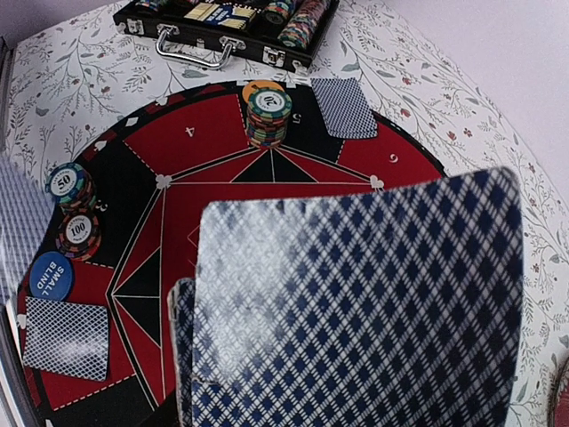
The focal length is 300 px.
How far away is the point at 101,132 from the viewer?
0.275m

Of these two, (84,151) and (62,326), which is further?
(84,151)

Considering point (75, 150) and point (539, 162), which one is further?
point (539, 162)

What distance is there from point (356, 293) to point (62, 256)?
26.4 centimetres

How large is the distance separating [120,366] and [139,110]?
253mm

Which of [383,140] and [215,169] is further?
[383,140]

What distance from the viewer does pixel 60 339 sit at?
0.184m

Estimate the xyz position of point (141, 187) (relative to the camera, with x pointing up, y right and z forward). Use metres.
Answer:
(0.022, -0.132, 0.255)

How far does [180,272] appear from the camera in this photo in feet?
0.755

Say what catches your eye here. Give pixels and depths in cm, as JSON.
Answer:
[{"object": "deck", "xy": [356, 311], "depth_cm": 4.5}]

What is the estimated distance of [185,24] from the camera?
0.323 meters

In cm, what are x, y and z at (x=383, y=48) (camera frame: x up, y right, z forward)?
(26.3, 15.7, 42.3)

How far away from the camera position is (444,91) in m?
0.405

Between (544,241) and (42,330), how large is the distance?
0.590 metres

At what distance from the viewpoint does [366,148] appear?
0.318 metres

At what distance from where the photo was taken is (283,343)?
4.8 centimetres

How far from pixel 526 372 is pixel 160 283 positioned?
0.398m

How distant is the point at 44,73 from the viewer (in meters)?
0.299
